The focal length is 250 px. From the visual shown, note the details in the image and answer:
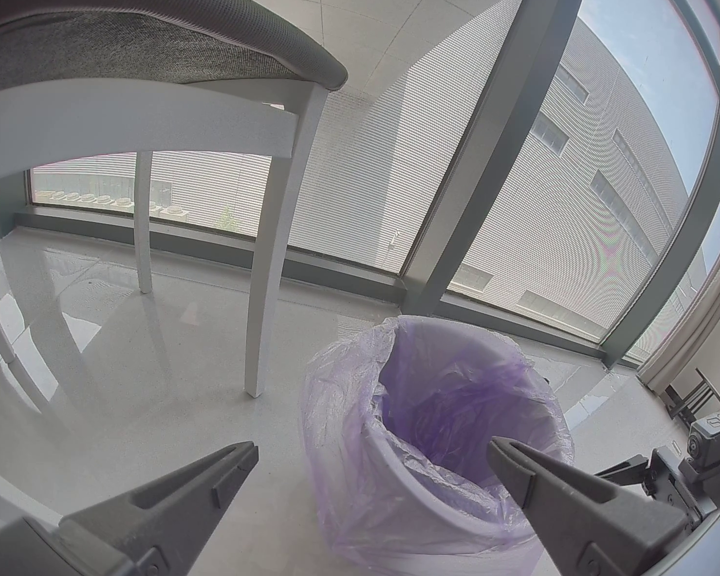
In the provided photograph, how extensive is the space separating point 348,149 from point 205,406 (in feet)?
2.086

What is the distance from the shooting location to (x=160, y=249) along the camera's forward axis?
0.586 meters

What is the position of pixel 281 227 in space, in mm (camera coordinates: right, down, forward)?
(-75, -59, 235)

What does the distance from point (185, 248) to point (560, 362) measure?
142.3 cm

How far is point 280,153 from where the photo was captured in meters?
0.192

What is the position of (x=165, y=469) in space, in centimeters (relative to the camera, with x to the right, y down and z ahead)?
(-25.2, 22.0, 22.0)

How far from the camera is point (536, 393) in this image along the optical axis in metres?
0.219

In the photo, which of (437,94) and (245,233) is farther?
(245,233)

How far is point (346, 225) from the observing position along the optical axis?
71.2 centimetres

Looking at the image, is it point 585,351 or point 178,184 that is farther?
point 585,351

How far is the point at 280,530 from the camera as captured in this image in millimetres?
211

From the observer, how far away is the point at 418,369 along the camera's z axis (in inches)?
10.21

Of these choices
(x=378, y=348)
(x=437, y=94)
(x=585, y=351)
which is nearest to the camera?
(x=378, y=348)

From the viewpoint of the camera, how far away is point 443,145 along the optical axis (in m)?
0.624

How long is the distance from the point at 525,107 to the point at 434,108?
0.740 ft

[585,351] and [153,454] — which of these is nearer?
[153,454]

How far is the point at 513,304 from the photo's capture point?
0.924 m

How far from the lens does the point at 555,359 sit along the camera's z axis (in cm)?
88.3

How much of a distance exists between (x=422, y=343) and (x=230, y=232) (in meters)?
0.642

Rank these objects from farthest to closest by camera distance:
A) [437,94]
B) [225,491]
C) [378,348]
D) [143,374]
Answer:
[437,94]
[143,374]
[378,348]
[225,491]

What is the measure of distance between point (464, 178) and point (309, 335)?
522 millimetres

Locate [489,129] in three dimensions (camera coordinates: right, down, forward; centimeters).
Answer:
(30.0, -38.1, 50.9)

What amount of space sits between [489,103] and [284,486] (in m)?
0.886
